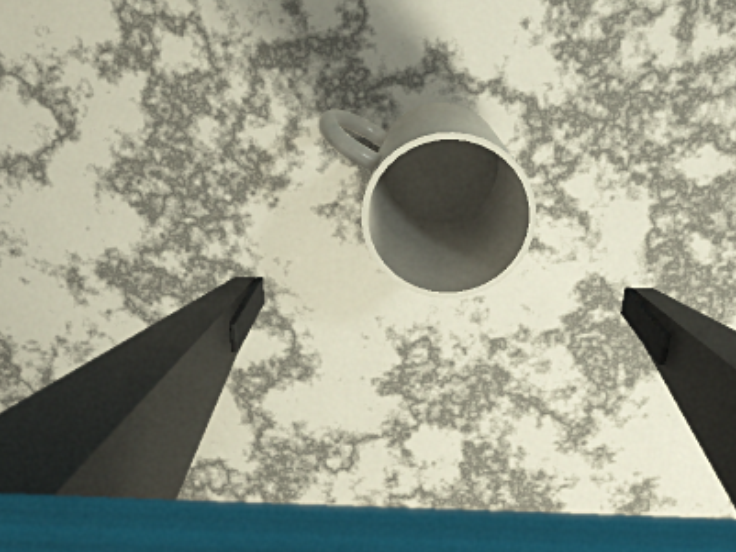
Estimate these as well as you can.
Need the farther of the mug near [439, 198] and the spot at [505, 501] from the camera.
spot at [505, 501]
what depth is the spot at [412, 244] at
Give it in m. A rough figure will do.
0.32
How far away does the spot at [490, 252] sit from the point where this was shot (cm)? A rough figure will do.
30
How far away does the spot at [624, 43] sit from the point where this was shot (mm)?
322
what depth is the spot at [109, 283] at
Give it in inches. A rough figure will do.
16
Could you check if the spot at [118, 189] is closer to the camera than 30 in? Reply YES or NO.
YES
